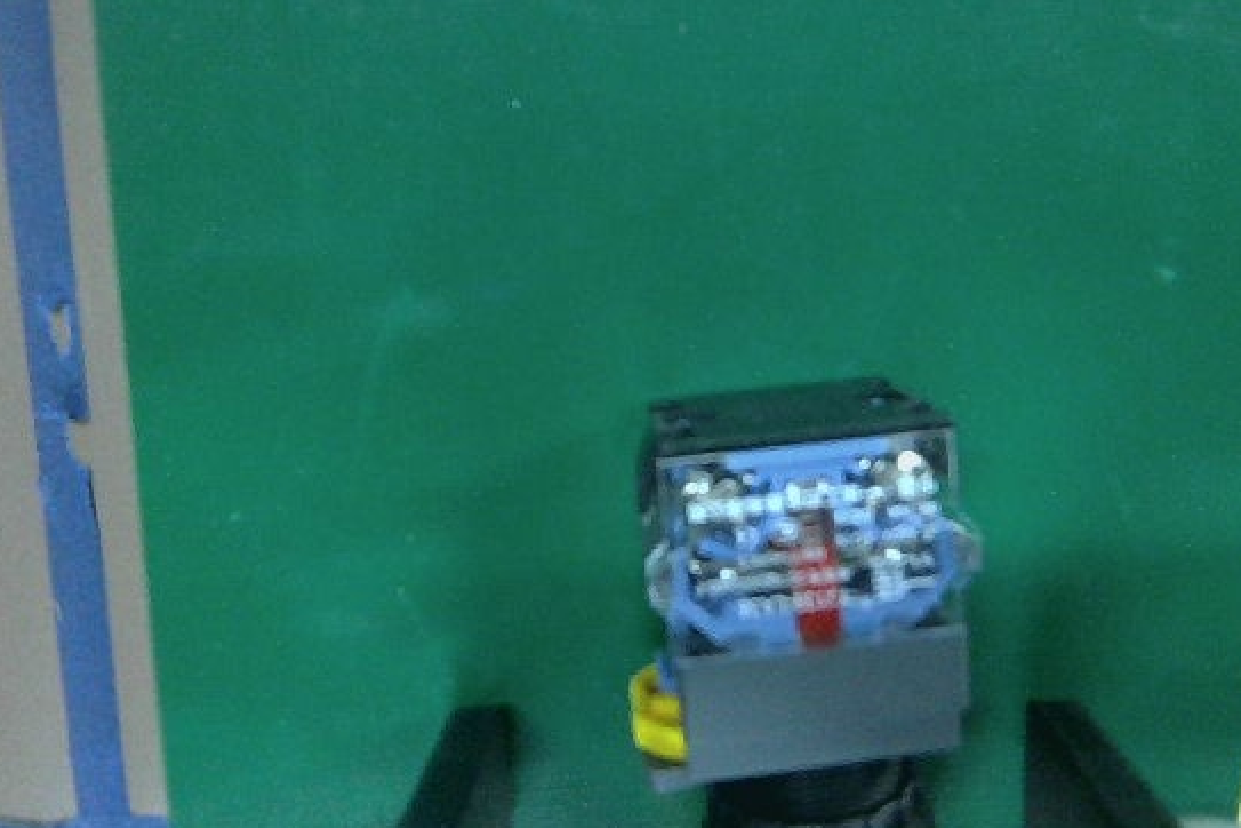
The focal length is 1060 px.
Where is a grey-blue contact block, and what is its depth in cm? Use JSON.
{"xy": [853, 701], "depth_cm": 12.1}
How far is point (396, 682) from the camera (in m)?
0.138
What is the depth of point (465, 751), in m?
0.136
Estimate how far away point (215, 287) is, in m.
0.125
